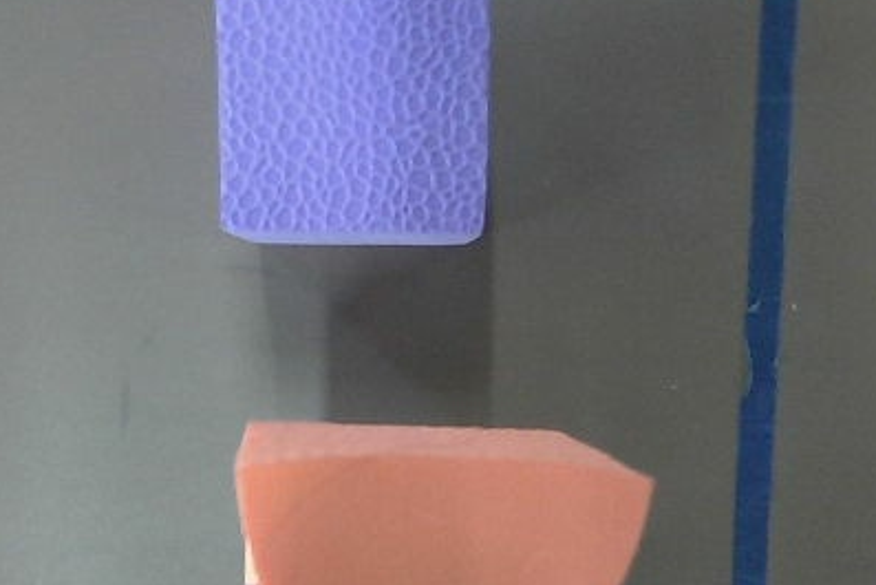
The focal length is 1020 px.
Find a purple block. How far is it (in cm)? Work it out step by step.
Location: (351, 100)
Edge pixels: (219, 101), (488, 101)
Size in pixels = 488 − 219 = 269 px
Physical size ≈ 5.8 cm
Distance = focal length × physical size / size in pixels = 1020 × 5.8 / 269 = 22.0 cm
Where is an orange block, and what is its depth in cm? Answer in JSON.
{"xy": [444, 572], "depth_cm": 14.2}
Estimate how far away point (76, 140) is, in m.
0.281
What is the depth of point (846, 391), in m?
0.283
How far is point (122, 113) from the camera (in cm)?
28.0
